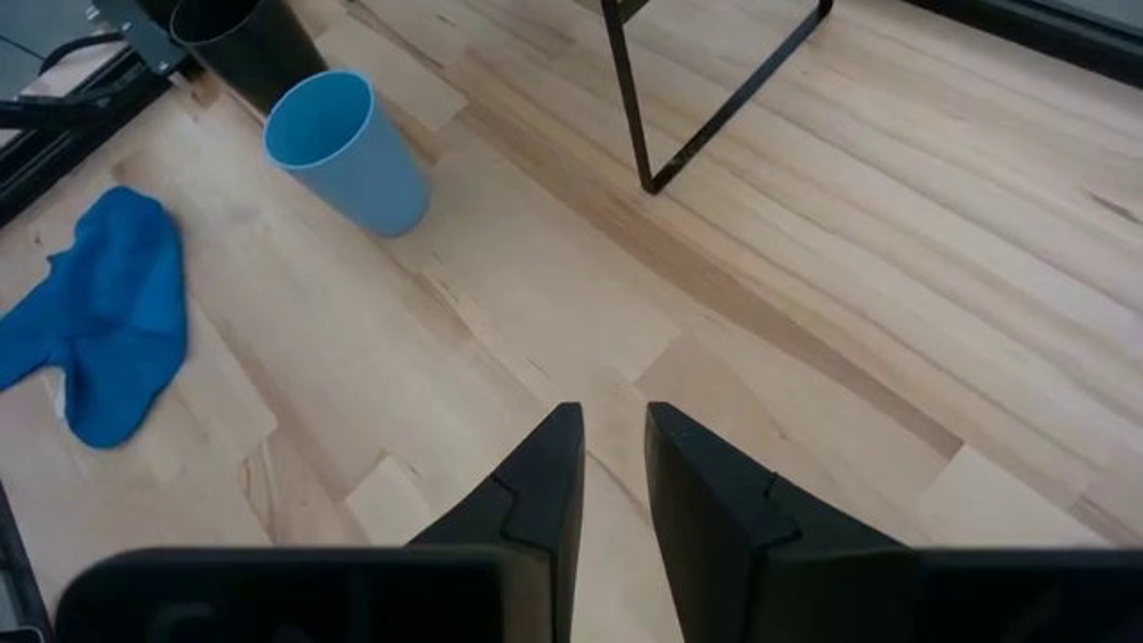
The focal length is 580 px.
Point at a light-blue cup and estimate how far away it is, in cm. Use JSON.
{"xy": [383, 193], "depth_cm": 40.1}
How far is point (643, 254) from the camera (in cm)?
39.1
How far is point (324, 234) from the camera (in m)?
0.465
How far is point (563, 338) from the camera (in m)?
0.381
